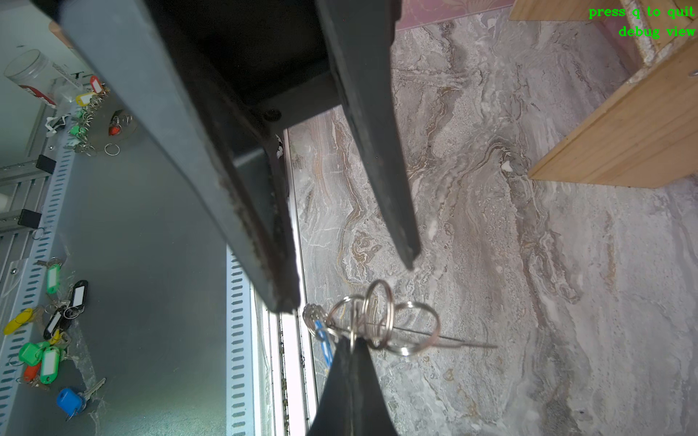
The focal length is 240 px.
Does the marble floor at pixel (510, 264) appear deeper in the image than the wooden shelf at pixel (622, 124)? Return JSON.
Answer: {"result": true}
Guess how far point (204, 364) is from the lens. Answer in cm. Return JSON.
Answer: {"result_cm": 37.0}
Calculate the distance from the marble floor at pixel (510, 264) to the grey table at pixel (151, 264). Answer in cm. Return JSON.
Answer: {"result_cm": 60.4}
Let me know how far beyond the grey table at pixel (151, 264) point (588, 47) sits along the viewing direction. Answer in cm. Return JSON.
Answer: {"result_cm": 8.9}
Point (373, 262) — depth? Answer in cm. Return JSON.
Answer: {"result_cm": 40.3}
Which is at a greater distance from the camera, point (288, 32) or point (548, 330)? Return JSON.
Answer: {"result": "point (548, 330)"}
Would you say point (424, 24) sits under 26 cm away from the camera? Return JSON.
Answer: {"result": false}
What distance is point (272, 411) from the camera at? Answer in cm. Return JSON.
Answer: {"result_cm": 34.4}
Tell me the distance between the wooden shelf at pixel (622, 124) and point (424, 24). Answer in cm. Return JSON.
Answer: {"result_cm": 45.5}
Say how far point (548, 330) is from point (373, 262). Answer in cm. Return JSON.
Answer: {"result_cm": 26.3}
